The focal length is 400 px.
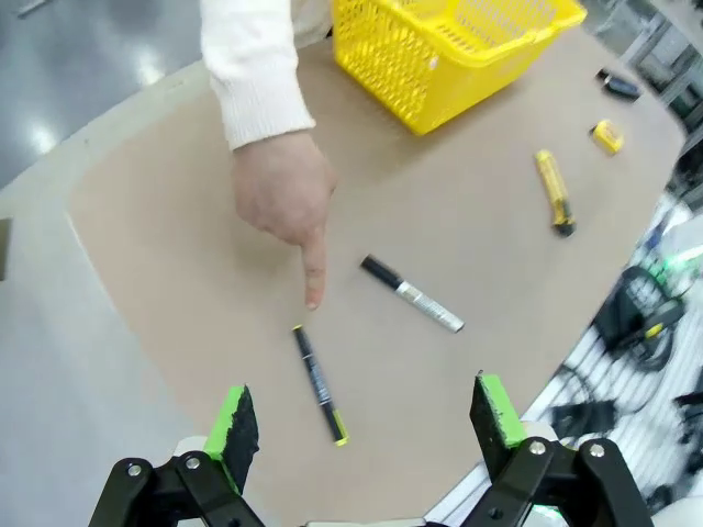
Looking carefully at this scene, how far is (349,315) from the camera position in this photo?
437 millimetres

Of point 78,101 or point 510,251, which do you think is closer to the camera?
point 510,251

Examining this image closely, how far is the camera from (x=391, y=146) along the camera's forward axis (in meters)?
0.522

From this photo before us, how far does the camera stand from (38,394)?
1096mm

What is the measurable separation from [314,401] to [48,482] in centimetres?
139.4

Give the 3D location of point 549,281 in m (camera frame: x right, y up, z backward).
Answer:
(0.269, -0.018, -0.490)

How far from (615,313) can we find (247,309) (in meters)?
0.657

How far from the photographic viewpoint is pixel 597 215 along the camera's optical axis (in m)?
0.544

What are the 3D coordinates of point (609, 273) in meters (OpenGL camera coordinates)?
(0.391, -0.009, -0.511)

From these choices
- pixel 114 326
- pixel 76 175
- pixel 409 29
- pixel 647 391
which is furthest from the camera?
pixel 76 175

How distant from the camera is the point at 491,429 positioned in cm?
11.2

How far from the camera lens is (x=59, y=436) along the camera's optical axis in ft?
3.507

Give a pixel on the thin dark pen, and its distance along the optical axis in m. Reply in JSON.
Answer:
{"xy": [319, 383], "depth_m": 0.401}

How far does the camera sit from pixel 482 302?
0.465 metres

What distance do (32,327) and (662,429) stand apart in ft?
6.403

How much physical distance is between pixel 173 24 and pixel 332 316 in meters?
2.080

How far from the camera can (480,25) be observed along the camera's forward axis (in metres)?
0.601

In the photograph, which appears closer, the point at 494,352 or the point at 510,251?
the point at 494,352
